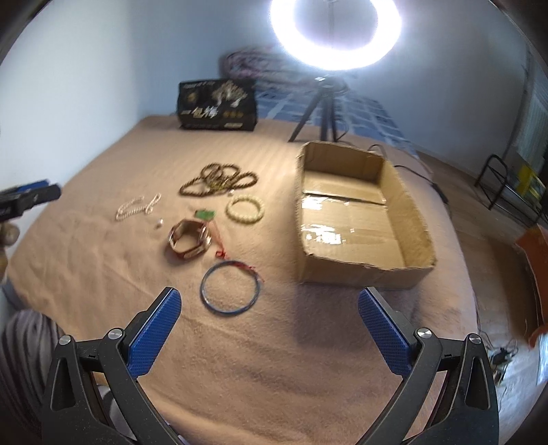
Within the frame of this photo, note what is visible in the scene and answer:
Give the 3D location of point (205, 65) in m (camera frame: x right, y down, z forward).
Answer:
(-0.343, -0.868, 0.843)

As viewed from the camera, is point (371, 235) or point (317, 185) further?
point (317, 185)

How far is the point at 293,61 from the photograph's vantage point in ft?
2.89

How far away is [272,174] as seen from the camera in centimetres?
39.6

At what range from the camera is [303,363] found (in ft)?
0.59

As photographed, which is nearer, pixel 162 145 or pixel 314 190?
pixel 314 190

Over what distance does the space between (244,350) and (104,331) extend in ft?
0.59

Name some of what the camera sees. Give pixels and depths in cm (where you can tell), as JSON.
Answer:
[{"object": "red-strapped watch", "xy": [188, 238], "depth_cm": 28.3}, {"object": "cream bead bracelet", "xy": [245, 208]}, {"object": "green pendant", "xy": [205, 215], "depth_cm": 31.2}, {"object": "open cardboard box", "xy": [362, 219], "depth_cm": 31.3}, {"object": "thin metal bangle", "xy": [229, 287]}, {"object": "tripod", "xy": [325, 107], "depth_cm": 39.8}]

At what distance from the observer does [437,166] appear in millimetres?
1252

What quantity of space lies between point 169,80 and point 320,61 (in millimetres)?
698

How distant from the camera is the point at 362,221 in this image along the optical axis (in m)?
0.31

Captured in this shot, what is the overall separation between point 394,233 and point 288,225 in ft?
0.56

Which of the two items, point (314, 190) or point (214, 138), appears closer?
point (314, 190)

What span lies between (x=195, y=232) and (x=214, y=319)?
0.435ft

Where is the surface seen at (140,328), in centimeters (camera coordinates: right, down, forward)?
(-5.3, 4.1, 6.7)

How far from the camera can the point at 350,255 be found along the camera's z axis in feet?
0.86

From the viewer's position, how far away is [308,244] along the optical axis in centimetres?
27.5

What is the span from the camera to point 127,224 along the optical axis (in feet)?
0.97
